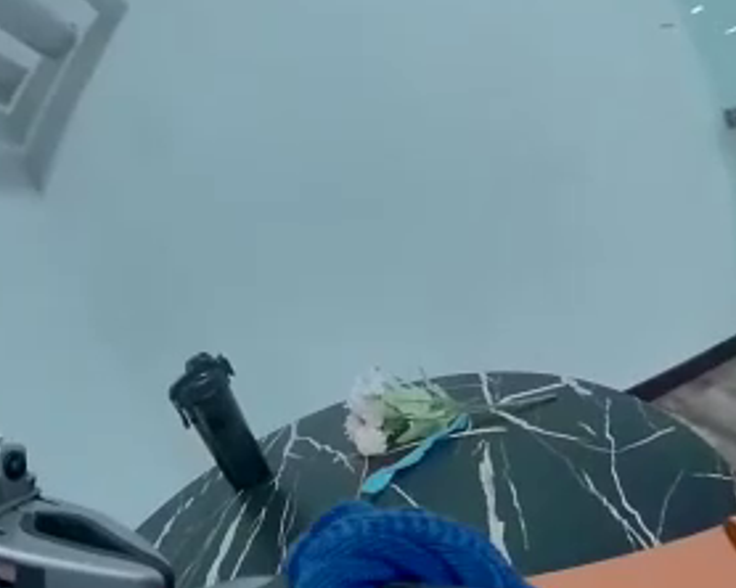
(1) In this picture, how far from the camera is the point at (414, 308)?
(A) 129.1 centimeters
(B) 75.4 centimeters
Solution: A
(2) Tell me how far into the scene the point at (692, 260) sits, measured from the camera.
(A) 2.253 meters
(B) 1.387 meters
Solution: B
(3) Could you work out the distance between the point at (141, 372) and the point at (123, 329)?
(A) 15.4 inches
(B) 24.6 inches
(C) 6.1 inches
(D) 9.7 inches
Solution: C
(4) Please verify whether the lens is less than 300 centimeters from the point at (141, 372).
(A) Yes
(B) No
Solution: A
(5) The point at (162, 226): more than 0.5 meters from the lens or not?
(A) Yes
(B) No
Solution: A
